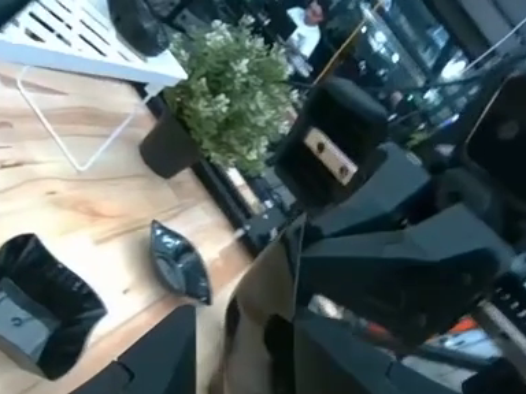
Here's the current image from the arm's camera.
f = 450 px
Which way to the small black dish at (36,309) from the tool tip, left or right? Left!
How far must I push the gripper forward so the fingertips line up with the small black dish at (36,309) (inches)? The small black dish at (36,309): 8.1in.
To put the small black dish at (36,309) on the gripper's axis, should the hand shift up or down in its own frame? Move down.
